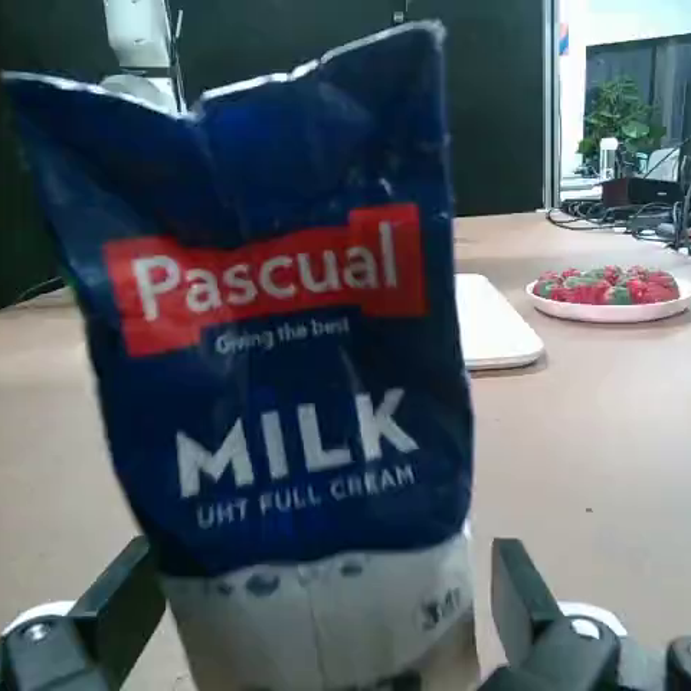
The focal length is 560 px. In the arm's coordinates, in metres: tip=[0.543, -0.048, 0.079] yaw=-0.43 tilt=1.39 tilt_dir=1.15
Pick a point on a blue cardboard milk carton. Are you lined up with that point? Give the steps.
Blue cardboard milk carton: pixel (275, 333)
Going straight down, the gripper lands: below the picture
Gap right in the picture ~ -0.002 m
Gap up in the picture ~ -0.037 m, ignoring height (the point only appears above the landing spot because of the viewpoint)
Picture right, in the arm's axes = (cos(yaw), sin(yaw)) = (cos(-0.43), sin(-0.43)) = (0.909, -0.417)
Picture up, in the arm's axes = (-sin(yaw), cos(yaw)) = (0.417, 0.909)
Move = gap right * picture right + gap up * picture up = -0.002 * (0.909, -0.417) + (-0.037) * (0.417, 0.909) = (-0.017, -0.033) m
New position = tip + move = (0.543, -0.048) + (-0.017, -0.033) = (0.526, -0.081) m
Length of the move = sqrt((-0.017)**2 + (-0.033)**2) = 0.037 m
Lined up (within 0.02 m)? 0.037 >= 0.02, so no
